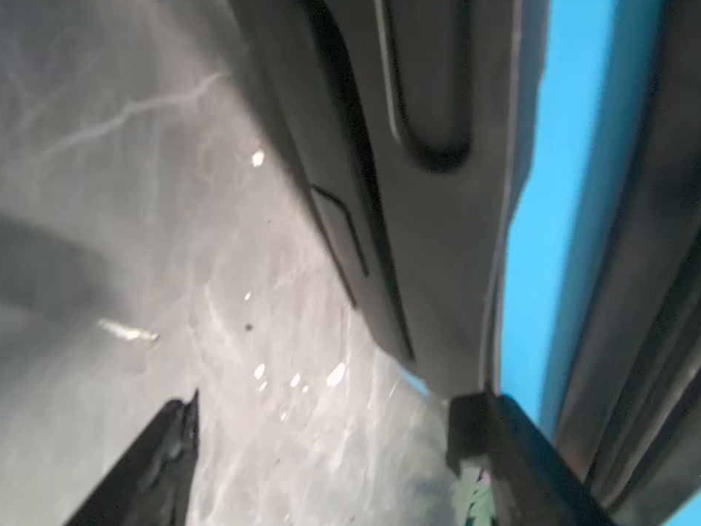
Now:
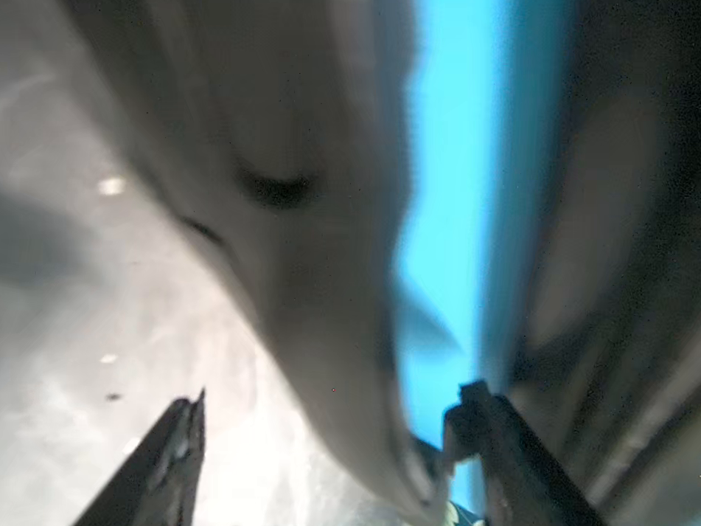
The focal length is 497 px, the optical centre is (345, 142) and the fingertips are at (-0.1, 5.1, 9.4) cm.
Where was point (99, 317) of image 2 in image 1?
[244, 262]
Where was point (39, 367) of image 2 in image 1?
[206, 295]
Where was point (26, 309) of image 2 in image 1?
[202, 249]
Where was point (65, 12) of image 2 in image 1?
[238, 23]
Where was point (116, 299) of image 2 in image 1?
[256, 249]
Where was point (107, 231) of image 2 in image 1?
[253, 194]
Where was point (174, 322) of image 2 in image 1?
[291, 274]
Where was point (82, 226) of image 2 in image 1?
[238, 188]
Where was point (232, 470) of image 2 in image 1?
[323, 408]
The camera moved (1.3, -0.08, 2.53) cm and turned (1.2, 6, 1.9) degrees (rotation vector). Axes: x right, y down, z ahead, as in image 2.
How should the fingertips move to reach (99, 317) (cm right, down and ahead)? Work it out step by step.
Match in image 1: (244, 262)
Lens distortion: small
Without the rotation = (244, 262) rotated by (-1.2, -6, -1.9) degrees = (192, 281)
Disparity in x = 192 - 99 = 93 px
Pixels from centre = 192 - 345 = -153 px
Depth = (focal length × move right - pixels from centre × move ahead) / disparity = (497 × 1.3 - (-153) × 2.53) / 93 = (646.1 - (-387.09)) / 93 = 1033.19 / 93 = 11.1 cm
Right of the camera ≈ -5.5 cm
Down from the camera ≈ 3.6 cm
From the fingertips = (right, down, depth) - fingertips = (-5.5, 3.6, 11.1) - (-0.1, 5.1, 9.4) = (-5.4, -1.5, 1.7) cm
Is that point where the fingertips would close? no
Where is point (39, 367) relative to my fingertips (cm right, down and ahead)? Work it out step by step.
Match in image 1: (206, 295)
Lens distortion: small
Without the rotation = (206, 295) rotated by (-1.2, -6, -1.9) degrees = (152, 318)
Disparity in x = 152 - 39 = 113 px
Pixels from centre = 152 - 345 = -193 px
Depth = (focal length × move right - pixels from centre × move ahead) / disparity = (497 × 1.3 - (-193) × 2.53) / 113 = (646.1 - (-488.29)) / 113 = 1134.39 / 113 = 10.0 cm
Right of the camera ≈ -6.2 cm
Down from the camera ≈ 4.2 cm
From the fingertips = (right, down, depth) - fingertips = (-6.2, 4.2, 10.0) - (-0.1, 5.1, 9.4) = (-6.1, -0.9, 0.6) cm
Is that point where the fingertips would close? no
